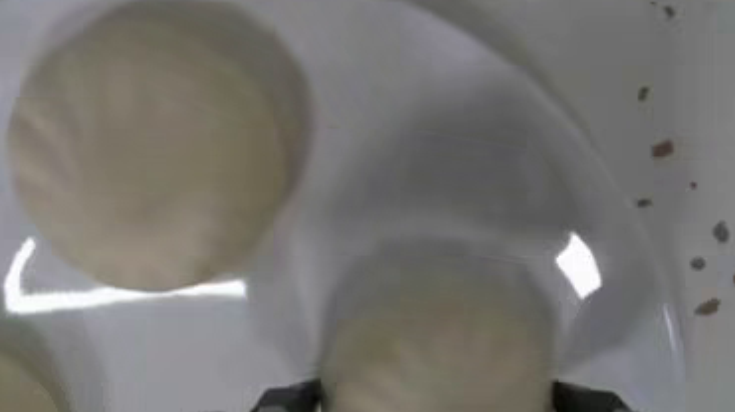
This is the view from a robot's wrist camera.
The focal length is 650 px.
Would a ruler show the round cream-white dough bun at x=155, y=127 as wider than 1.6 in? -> yes
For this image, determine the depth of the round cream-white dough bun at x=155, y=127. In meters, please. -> 0.195 m
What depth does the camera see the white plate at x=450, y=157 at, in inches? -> 8.7 in
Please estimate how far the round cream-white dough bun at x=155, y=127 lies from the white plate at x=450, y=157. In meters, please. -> 0.094 m
